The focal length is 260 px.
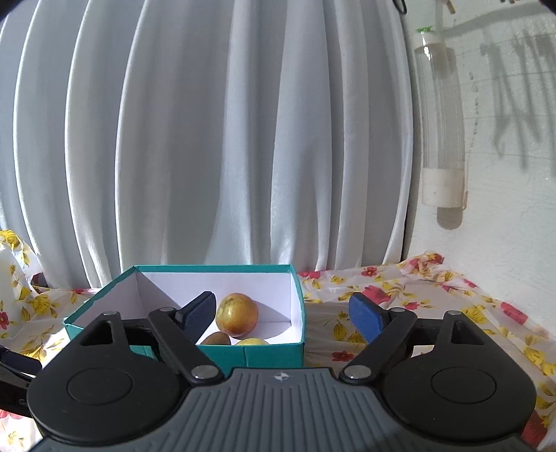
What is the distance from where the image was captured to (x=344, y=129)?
53.8 centimetres

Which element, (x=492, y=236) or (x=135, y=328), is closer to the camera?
(x=135, y=328)

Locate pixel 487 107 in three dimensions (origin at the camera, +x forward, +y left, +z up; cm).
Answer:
(35.4, -42.0, 25.7)

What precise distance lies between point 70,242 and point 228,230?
41.1 cm

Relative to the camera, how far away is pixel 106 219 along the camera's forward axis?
1.576 ft

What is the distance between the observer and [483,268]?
1.389 feet

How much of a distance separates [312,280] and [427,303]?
264 mm

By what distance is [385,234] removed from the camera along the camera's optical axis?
65.8 cm

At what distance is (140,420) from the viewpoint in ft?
0.12

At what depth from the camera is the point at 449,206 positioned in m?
0.46

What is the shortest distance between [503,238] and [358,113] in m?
0.42

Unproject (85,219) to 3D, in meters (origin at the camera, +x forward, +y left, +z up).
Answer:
(0.441, 0.420, 0.033)

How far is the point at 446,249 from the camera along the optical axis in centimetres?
53.7

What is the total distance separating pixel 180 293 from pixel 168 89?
40.4 cm

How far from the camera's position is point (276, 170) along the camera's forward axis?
54.3 centimetres

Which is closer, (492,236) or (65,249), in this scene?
(492,236)

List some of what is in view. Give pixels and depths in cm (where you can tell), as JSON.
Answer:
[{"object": "white curtain", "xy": [208, 139], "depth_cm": 50.2}, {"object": "clear bottle", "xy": [443, 121]}]

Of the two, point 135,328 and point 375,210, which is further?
point 375,210
